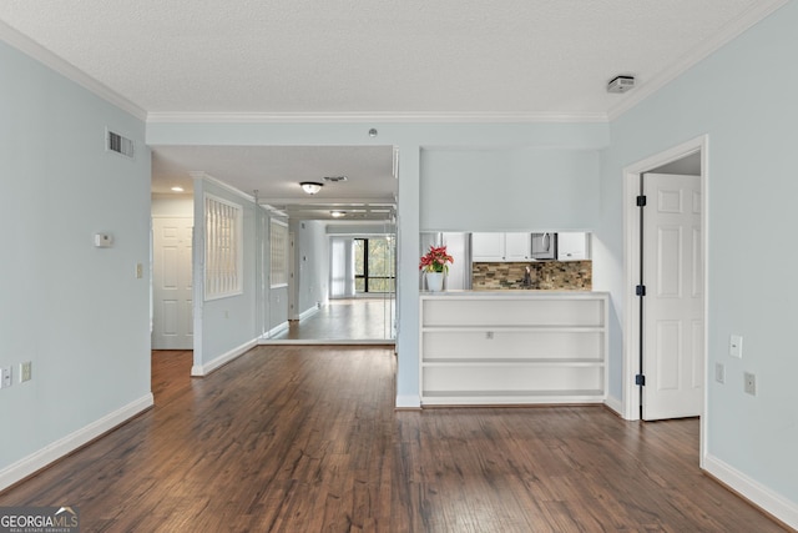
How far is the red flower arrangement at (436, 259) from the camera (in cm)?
448.4
